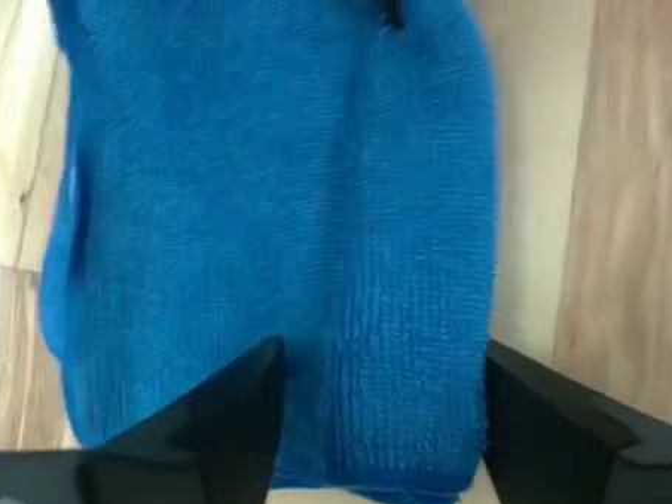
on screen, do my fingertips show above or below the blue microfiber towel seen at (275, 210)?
below
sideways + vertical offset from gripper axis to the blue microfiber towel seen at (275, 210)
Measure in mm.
left by 21 mm and up by 31 mm
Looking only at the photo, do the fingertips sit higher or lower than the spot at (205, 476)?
higher
